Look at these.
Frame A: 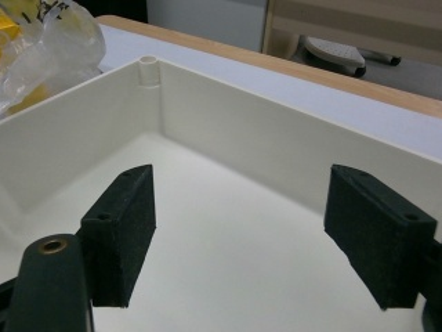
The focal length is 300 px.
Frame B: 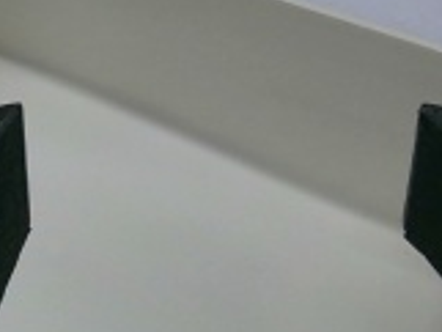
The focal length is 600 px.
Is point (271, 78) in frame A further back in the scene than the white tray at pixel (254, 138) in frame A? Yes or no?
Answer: Yes
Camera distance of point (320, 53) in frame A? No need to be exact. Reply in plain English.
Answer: The image puts point (320, 53) in frame A at a depth of 1.82 meters.
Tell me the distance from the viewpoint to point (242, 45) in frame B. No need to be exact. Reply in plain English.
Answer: Point (242, 45) in frame B lies at roughly 0.24 meters from the camera.
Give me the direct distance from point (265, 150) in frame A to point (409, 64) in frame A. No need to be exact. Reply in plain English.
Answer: As the crow flies, point (265, 150) in frame A to point (409, 64) in frame A is 2.15 meters.
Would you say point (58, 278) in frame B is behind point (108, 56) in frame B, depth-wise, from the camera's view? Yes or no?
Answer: No
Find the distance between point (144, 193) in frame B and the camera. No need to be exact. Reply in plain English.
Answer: From where the picture was taken, point (144, 193) in frame B is about 0.26 meters away.
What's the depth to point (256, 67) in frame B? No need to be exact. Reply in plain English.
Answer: The distance between the lens and point (256, 67) in frame B is 0.24 meters.
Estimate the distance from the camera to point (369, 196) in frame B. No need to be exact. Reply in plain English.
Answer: The distance from the camera to point (369, 196) in frame B is 0.25 meters.
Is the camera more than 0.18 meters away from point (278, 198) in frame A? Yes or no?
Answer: Yes
